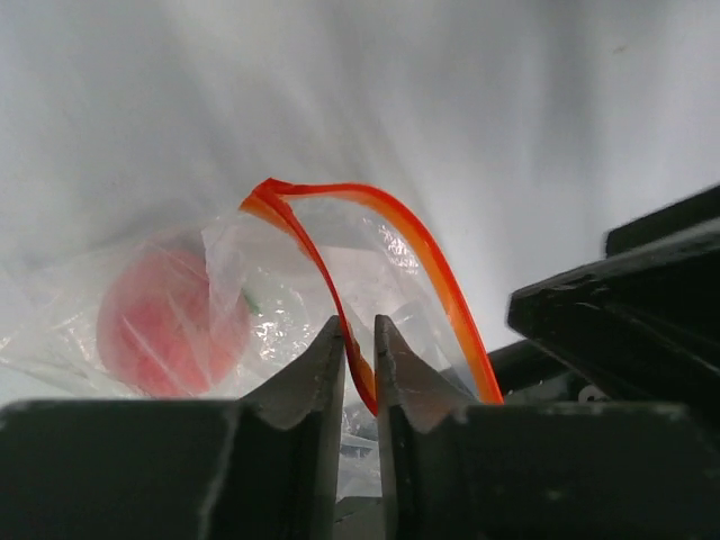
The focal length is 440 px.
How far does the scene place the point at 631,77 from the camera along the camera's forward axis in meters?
0.242

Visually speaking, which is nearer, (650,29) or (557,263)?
(650,29)

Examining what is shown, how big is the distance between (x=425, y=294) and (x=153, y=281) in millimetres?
159

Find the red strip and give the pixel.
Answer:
[362, 377]

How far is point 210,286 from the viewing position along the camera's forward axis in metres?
0.250

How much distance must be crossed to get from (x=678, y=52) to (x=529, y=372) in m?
0.217

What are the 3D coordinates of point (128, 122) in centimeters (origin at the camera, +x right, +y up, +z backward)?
(-11.5, 7.0, -21.5)

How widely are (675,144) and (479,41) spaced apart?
14.1 cm

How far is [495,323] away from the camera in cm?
29.5

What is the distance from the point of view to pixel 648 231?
16.0 cm

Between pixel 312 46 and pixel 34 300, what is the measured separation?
0.205m

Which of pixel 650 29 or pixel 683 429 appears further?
pixel 650 29

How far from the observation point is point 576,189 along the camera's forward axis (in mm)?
264

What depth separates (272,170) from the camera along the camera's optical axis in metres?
0.233

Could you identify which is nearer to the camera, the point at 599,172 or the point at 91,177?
the point at 91,177

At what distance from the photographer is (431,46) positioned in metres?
0.221

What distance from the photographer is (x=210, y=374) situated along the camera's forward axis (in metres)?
0.265

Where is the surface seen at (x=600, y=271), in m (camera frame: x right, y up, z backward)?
(0.060, -0.001, -0.111)
